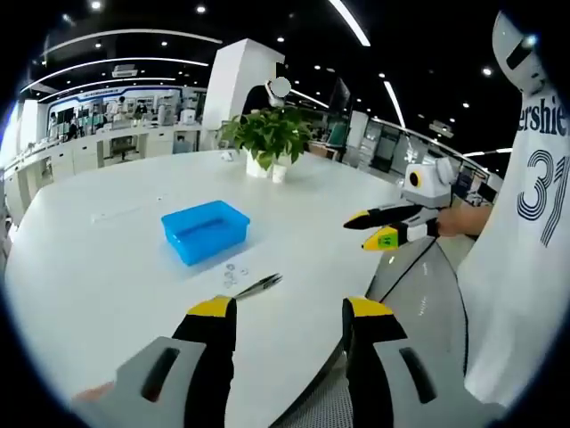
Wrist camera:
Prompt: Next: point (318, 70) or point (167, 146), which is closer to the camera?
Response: Point (167, 146).

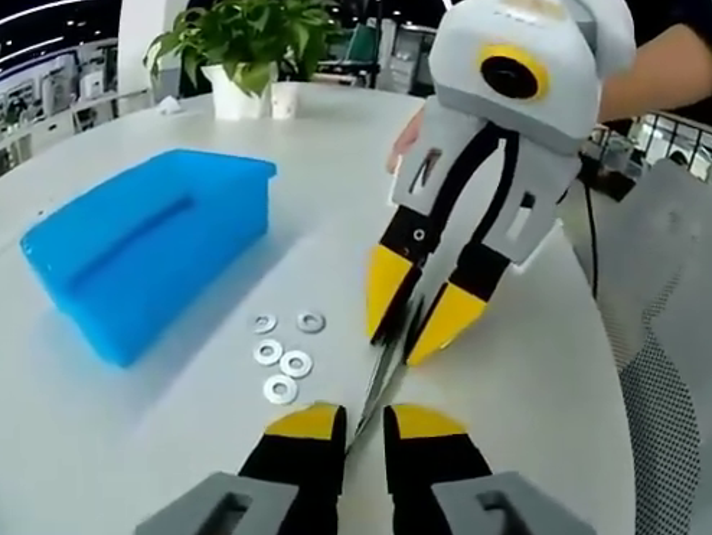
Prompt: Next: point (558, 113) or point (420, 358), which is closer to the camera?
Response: Point (558, 113).

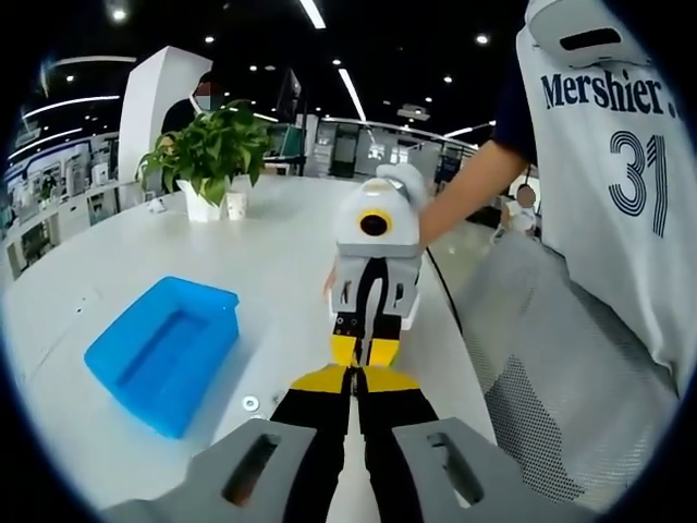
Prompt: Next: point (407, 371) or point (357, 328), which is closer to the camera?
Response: Point (357, 328).

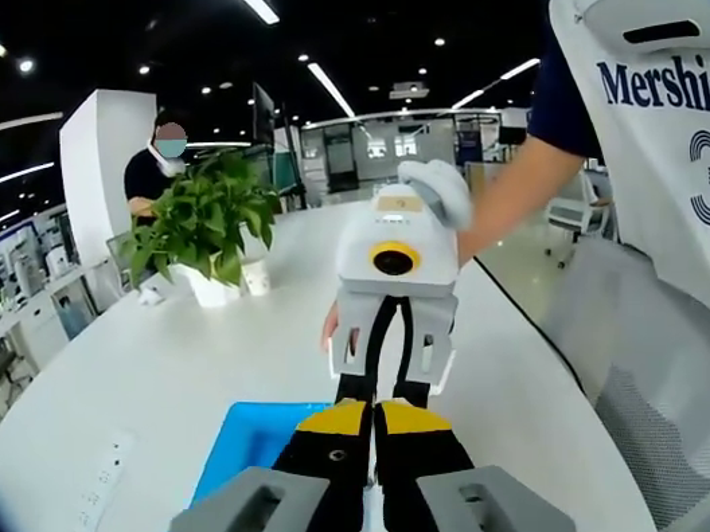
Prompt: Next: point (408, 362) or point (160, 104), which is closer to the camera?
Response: Point (408, 362).

